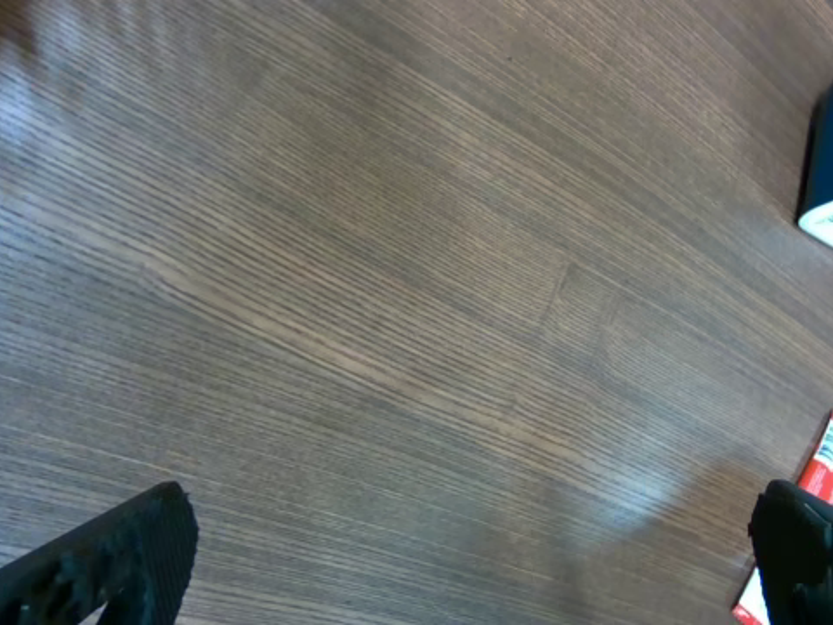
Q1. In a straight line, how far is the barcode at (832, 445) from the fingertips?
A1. 37.9cm

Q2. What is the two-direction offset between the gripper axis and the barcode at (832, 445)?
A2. 24.2cm to the right, 17.6cm down

